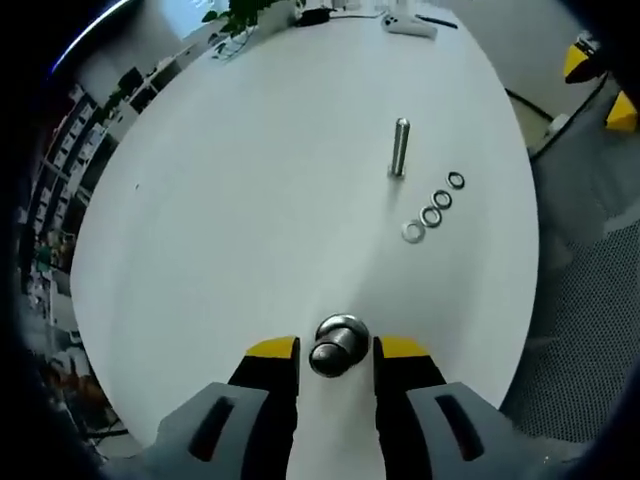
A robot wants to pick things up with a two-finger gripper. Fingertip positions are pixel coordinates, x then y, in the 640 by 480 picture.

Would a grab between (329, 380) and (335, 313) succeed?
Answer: Yes

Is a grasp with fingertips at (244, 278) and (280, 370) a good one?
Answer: No

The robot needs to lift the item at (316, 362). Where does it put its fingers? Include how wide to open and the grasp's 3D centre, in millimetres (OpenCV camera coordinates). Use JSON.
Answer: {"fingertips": [[303, 348], [373, 347]], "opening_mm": 40, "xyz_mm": [3, 59, 110]}

